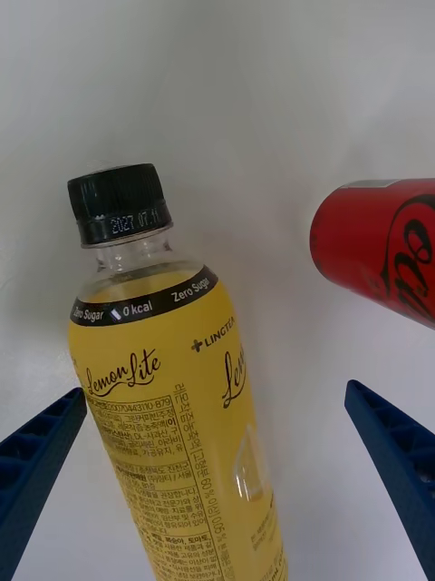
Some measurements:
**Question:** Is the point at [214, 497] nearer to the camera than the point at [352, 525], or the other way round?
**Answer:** The point at [214, 497].

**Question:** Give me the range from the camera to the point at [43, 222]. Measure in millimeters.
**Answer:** 148 millimetres.

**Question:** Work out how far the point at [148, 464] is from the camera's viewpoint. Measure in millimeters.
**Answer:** 121 millimetres.

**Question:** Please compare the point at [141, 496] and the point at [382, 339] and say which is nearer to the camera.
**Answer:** The point at [141, 496].

